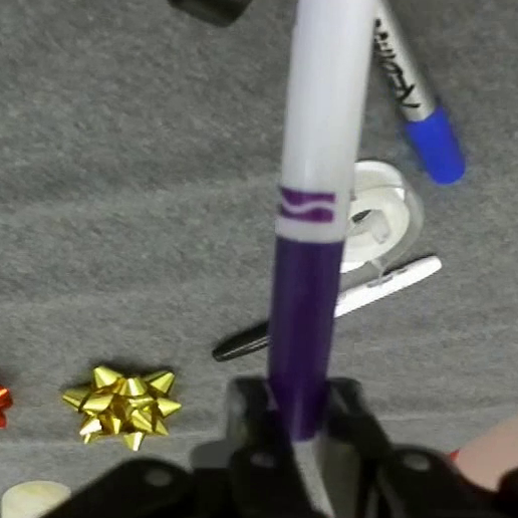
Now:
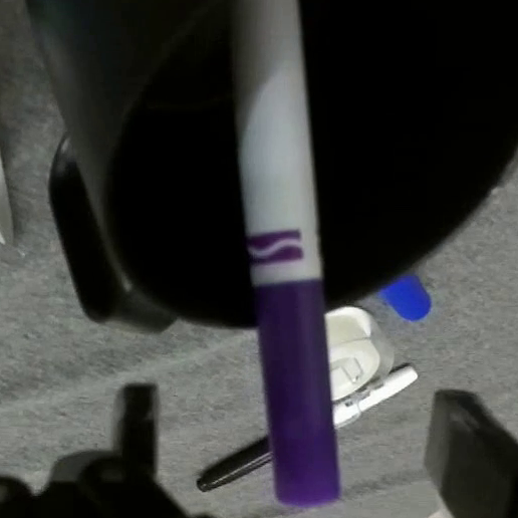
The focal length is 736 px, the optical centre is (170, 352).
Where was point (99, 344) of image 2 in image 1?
[144, 153]
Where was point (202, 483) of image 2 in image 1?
[217, 353]
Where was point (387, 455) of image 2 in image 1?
[400, 369]
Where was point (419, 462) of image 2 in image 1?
[427, 388]
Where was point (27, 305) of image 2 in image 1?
[84, 86]
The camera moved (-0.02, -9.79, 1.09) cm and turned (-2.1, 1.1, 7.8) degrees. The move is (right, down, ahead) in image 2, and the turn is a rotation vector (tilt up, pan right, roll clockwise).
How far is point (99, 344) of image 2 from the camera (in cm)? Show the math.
Same point in image 1: (144, 153)
Lens distortion: small
Without the rotation = (144, 153) rotated by (2.1, -1.1, -7.8) degrees = (101, 130)
Parallax in y = 130 - 344 = -214 px
Pixels from centre = 130 - 352 = -222 px
Depth = (focal length × move down - pixels from centre × move ahead) / parallax = (736 × (-9.79) - (-222) × 1.09) / (-214) = (-7205.44 - (-241.98)) / (-214) = -6963.46 / (-214) = 32.5 cm
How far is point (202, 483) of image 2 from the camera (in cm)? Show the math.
Same point in image 1: (217, 353)
Lens distortion: small
Without the rotation = (217, 353) rotated by (2.1, -1.1, -7.8) degrees = (201, 321)
Parallax in y = 321 - 483 = -162 px
Pixels from centre = 321 - 352 = -31 px
Depth = (focal length × move down - pixels from centre × move ahead) / parallax = (736 × (-9.79) - (-31) × 1.09) / (-162) = (-7205.44 - (-33.79)) / (-162) = -7171.65 / (-162) = 44.3 cm
